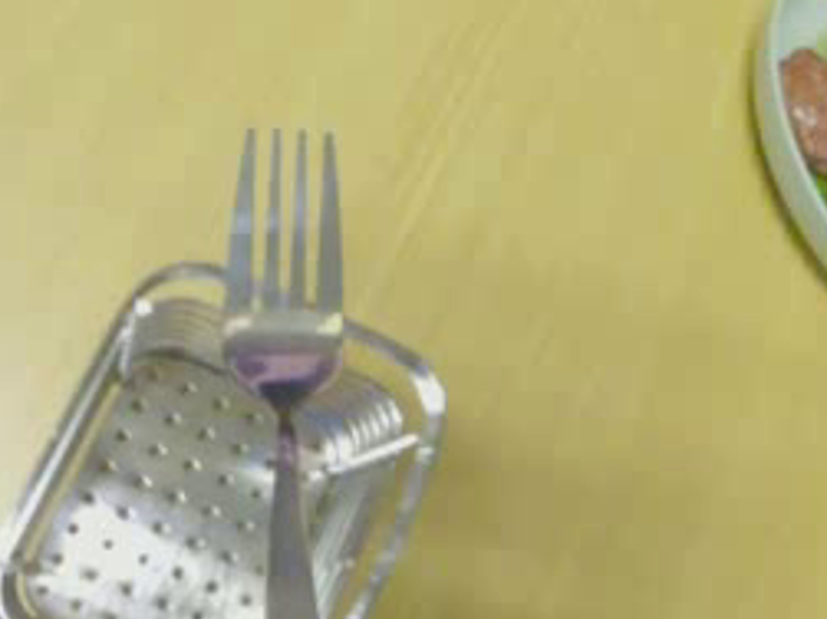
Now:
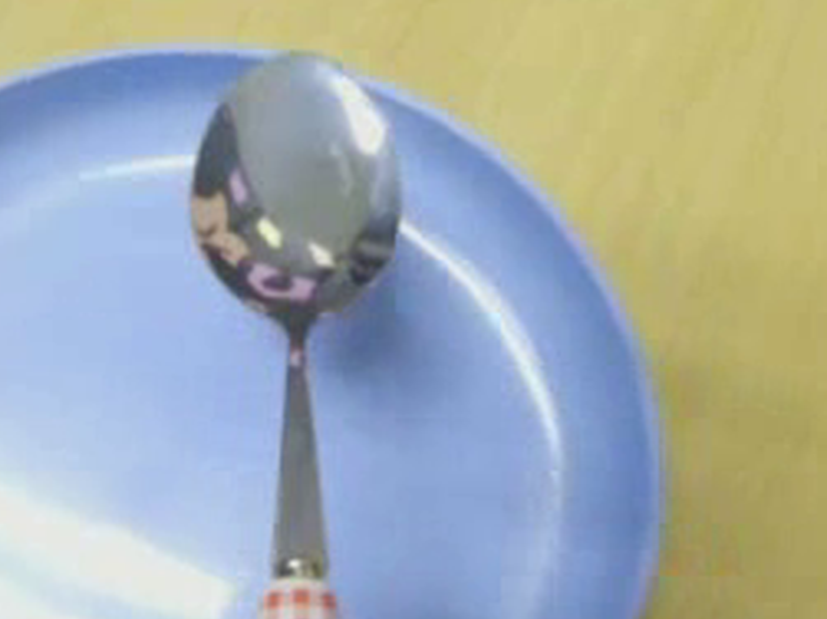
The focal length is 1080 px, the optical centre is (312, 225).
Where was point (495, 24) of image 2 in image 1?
out of view
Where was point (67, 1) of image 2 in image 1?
out of view
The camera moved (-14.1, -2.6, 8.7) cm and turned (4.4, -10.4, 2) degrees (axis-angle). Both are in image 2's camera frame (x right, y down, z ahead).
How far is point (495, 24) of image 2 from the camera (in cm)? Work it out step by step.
In image 1: out of view, so can't triangulate
Depth by eye ≈ 30.8 cm
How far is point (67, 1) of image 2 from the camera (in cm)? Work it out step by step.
In image 1: out of view, so can't triangulate
Depth by eye ≈ 31.0 cm
